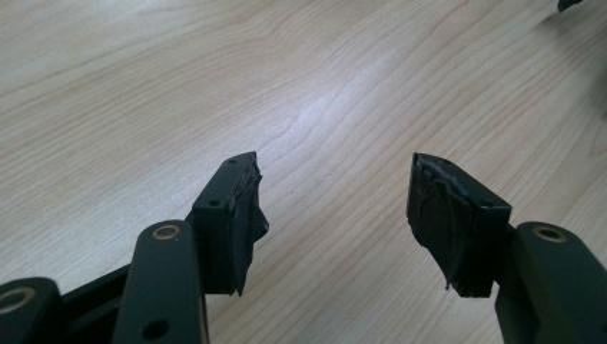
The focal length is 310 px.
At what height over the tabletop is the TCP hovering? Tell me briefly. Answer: I'd estimate 4.4 cm.
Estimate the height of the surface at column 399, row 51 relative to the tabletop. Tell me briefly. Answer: Its height is 0.0 cm.
